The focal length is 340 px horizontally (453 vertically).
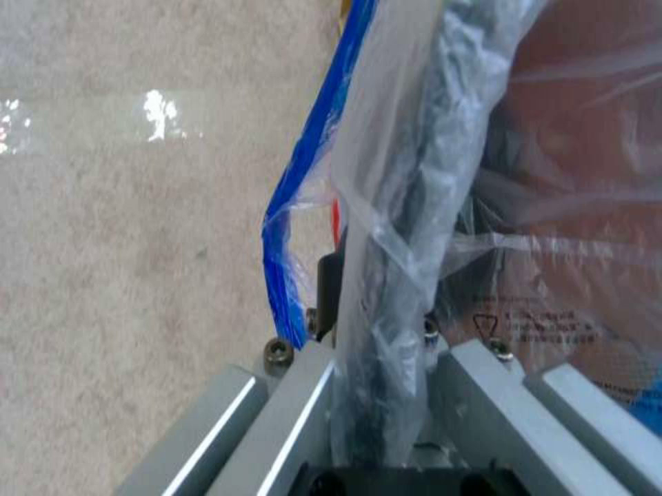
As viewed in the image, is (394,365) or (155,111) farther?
(155,111)

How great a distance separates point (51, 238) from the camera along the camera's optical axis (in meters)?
0.378

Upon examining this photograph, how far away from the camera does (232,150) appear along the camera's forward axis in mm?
420

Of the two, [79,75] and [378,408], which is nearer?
[378,408]

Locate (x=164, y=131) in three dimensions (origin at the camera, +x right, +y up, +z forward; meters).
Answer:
(-0.197, 0.101, 0.400)

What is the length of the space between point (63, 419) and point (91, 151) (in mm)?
233

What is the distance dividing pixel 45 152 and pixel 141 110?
0.352 ft

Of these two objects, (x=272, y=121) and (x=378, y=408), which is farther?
(x=272, y=121)

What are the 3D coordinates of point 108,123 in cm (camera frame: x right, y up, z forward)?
(-25.5, 10.5, 38.7)

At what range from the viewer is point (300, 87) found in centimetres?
43.7

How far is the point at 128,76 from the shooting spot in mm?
389

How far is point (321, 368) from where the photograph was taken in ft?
0.281

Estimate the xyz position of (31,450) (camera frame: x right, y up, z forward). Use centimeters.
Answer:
(-33.7, -17.4, 37.9)

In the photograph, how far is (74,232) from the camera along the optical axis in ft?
1.252

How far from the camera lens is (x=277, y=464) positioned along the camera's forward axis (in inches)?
2.50

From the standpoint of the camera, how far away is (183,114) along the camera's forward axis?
1.329 ft

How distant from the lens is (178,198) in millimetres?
406

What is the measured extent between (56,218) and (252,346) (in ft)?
0.811

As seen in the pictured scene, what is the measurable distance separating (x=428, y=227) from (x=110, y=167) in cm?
42.5

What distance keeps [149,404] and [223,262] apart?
154 millimetres

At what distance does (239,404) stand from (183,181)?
37.5 cm
